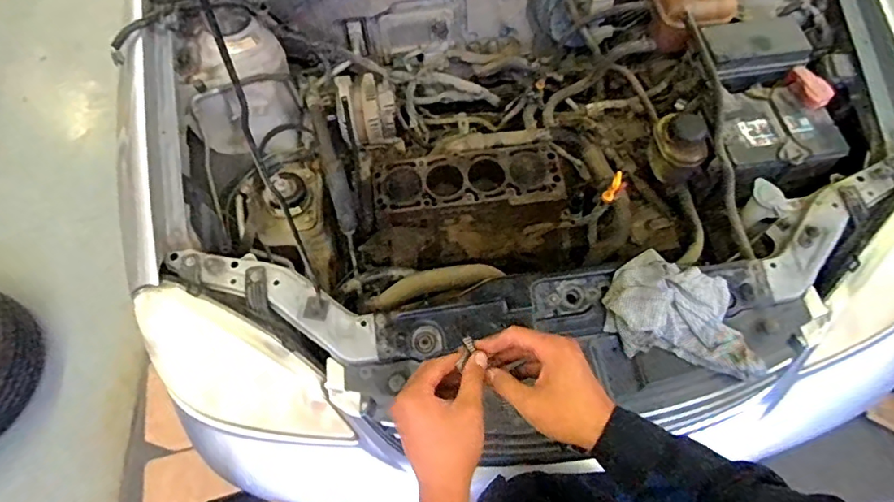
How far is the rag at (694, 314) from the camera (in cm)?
83.9
